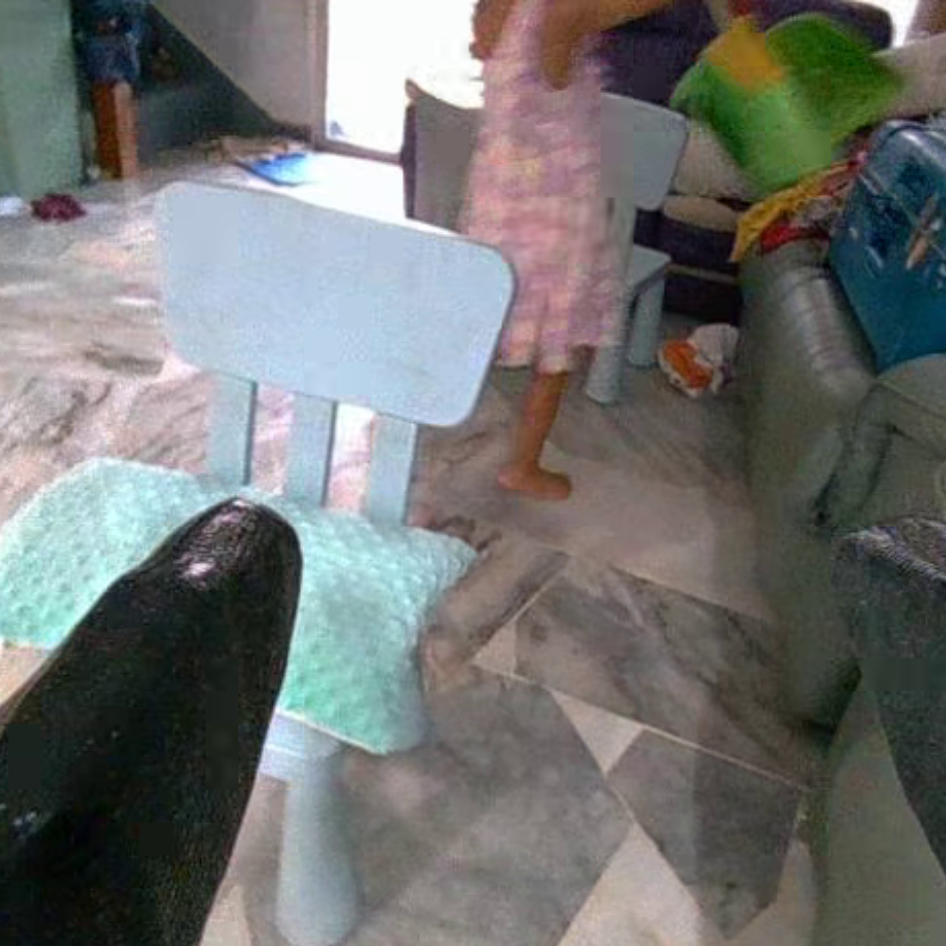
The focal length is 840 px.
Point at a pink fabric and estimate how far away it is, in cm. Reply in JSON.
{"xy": [535, 204], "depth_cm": 119.6}
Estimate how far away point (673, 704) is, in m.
1.19
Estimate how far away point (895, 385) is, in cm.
93.5
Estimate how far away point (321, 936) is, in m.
0.84
